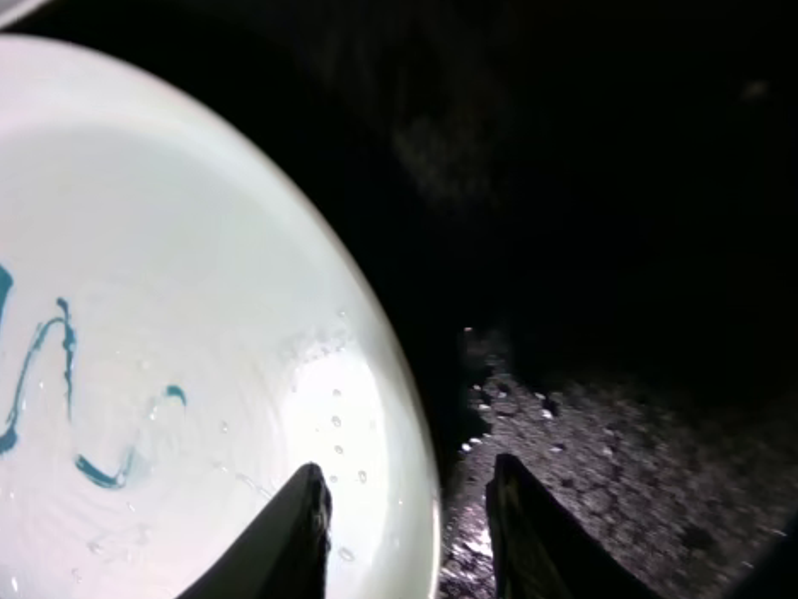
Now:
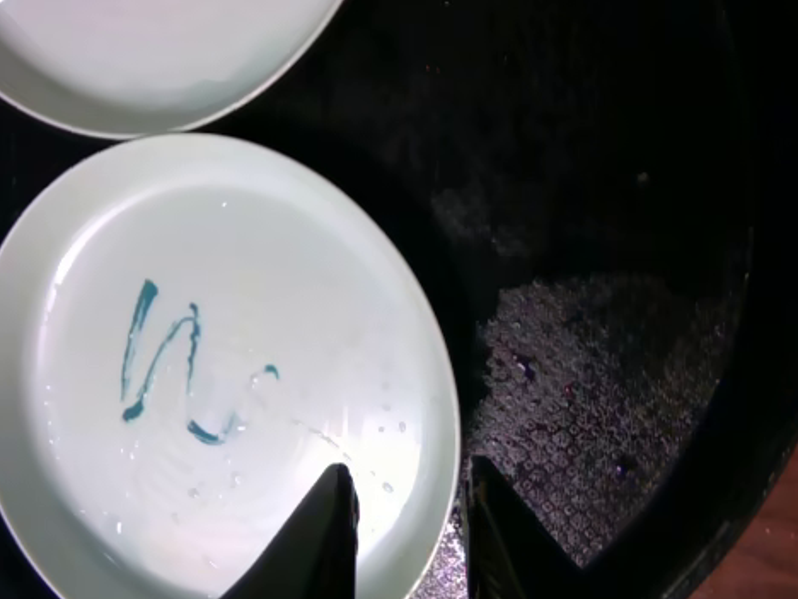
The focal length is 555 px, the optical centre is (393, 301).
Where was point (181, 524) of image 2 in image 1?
[84, 583]
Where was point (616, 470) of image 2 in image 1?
[678, 547]
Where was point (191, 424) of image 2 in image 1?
[80, 460]
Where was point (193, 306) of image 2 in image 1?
[62, 302]
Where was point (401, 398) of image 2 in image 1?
[359, 438]
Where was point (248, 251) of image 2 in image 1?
[127, 222]
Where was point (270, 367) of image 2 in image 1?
[174, 390]
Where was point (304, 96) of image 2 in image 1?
out of view
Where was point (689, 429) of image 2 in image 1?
out of view
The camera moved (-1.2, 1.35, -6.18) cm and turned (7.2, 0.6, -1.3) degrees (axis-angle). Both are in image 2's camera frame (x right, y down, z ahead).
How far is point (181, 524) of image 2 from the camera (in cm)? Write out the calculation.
In image 1: (84, 583)
Lens distortion: small
Without the rotation = (84, 583) rotated by (-7.2, -0.6, 1.3) degrees = (45, 671)
Disparity in y = 671 - 524 = 147 px
Pixels from centre = 671 - 301 = 370 px
Depth = (focal length * move down - pixels from centre * move ahead) / disparity = (555 * 1.35 - 370 * (-6.18)) / 147 = (749.25 - (-2286.6)) / 147 = 3035.85 / 147 = 20.7 cm
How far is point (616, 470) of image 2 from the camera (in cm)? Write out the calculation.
In image 1: (678, 547)
Lens distortion: small
Without the rotation = (678, 547) rotated by (-7.2, -0.6, 1.3) degrees = (683, 641)
Disparity in y = 641 - 470 = 171 px
Pixels from centre = 641 - 301 = 340 px
Depth = (focal length * move down - pixels from centre * move ahead) / disparity = (555 * 1.35 - 340 * (-6.18)) / 171 = (749.25 - (-2101.2)) / 171 = 2850.45 / 171 = 16.7 cm
